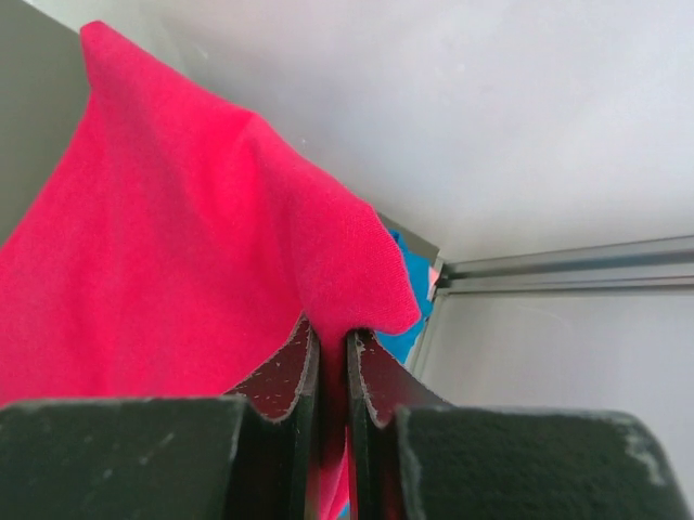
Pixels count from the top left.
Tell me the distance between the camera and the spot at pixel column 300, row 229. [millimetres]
136 millimetres
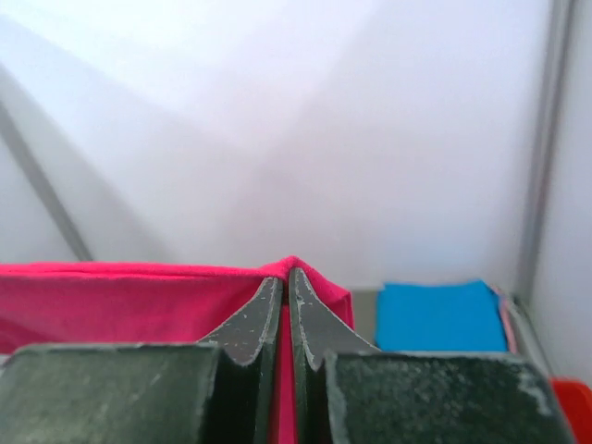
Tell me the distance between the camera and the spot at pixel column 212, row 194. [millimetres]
898 millimetres
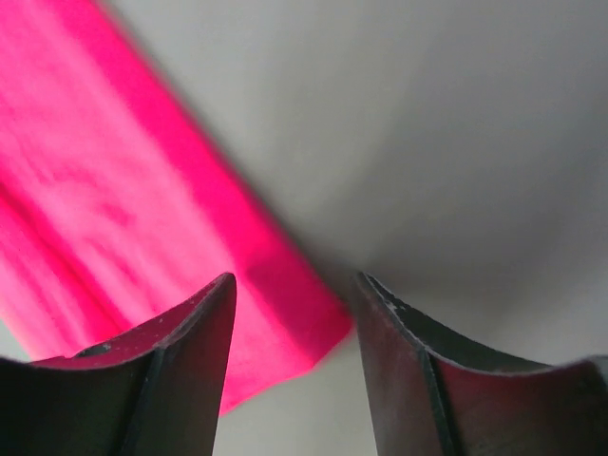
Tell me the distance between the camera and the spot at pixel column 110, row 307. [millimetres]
199 millimetres
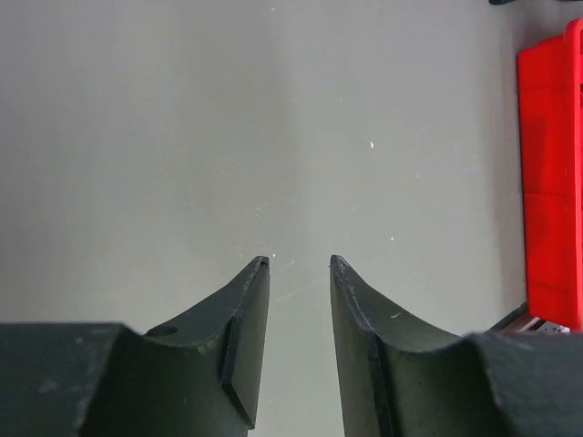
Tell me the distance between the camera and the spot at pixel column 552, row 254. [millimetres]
513 millimetres
